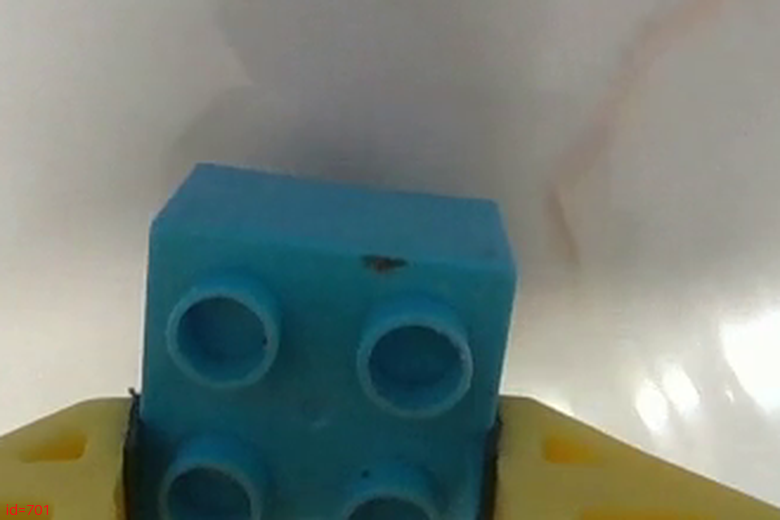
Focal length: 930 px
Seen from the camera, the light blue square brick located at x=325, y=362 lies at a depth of 0.082 m.
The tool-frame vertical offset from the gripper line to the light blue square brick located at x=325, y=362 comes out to 0.017 m up.
